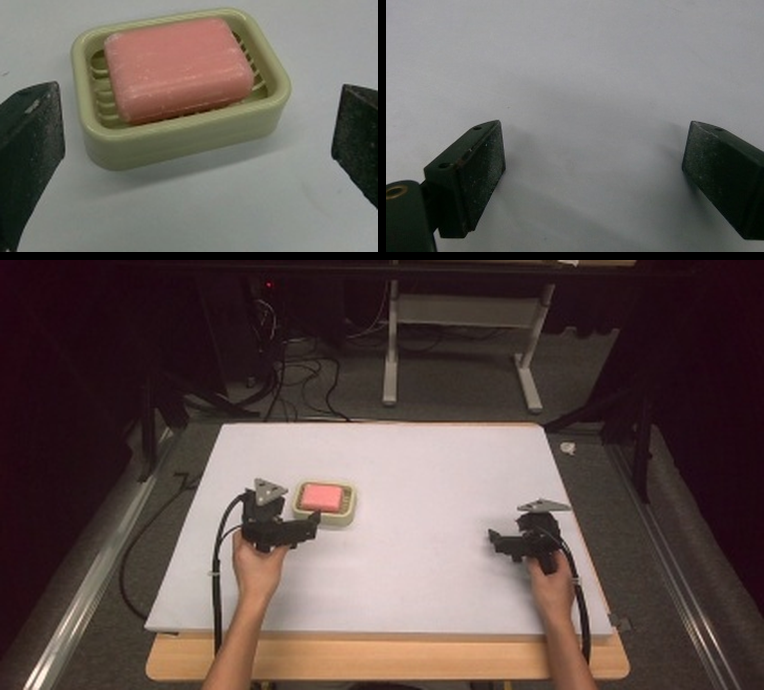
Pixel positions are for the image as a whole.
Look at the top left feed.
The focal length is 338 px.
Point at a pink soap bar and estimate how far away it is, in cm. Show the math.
Pixel: (178, 66)
Opposite edges: (110, 82), (244, 55)
Span in pixels = sqrt((244 - 110)^2 + (82 - 55)^2) = 137 px
Physical span: about 7.6 cm
Distance from the camera = focal length * physical span / span in pixels = 338 * 7.6 / 137 = 18.8 cm
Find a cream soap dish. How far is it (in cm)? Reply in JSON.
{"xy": [182, 134], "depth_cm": 18.1}
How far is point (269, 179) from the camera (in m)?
0.19
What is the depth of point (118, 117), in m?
0.19
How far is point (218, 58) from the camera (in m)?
0.19
